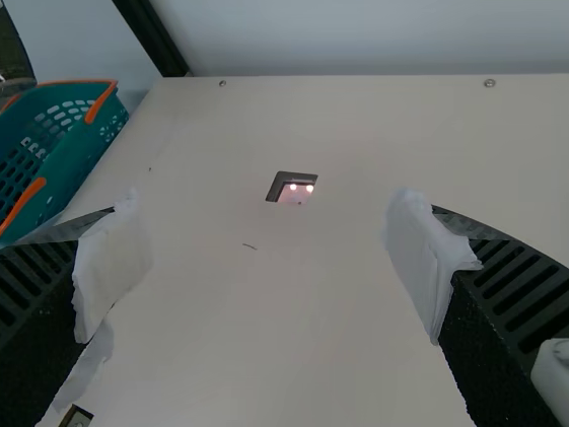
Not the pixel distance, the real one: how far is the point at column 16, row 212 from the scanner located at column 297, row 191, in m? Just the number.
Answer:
0.441
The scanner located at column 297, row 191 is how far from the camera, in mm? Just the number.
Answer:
529
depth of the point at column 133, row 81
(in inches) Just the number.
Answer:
36.6
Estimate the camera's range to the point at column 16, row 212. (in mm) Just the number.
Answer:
617
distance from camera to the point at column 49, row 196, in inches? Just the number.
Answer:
25.9
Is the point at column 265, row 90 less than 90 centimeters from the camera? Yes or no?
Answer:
Yes
